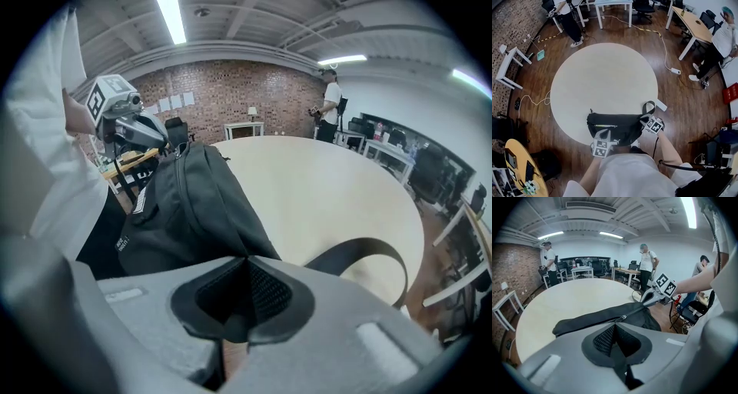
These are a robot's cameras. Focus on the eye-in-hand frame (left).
Q1. distance from pixel (172, 124) to pixel (294, 98)? I need it in meters. A rough figure will do. Tell me briefly.
A1. Roughly 3.33 m in a straight line.

Q2. From the camera's point of view, is pixel (250, 177) or pixel (238, 144) farther away? Tell me briefly.
A2. My answer is pixel (238, 144).

Q3. What distance separates pixel (172, 124) from the camera? I need it in meters. A rough figure will do. Tell me briefly.
A3. Maybe 1.74 m.

Q4. Give me the range from the camera to pixel (294, 98). I need it in meters. A rough figure will do. Tell me briefly.
A4. Approximately 2.67 m.

Q5. How far does pixel (287, 229) lie from the point of view of this shot? I need it in meters. A rough figure will do. Tell me briefly.
A5. About 0.18 m from the camera.

Q6. Give an estimate of the distance between pixel (250, 177) and pixel (334, 198). I need it in meters. A rough figure will do. Tell me briefly.
A6. Around 0.22 m, point to point.

Q7. What's the camera's distance to pixel (268, 133)? I need it in meters. A rough figure will do. Tell me briefly.
A7. It's about 3.11 m away.

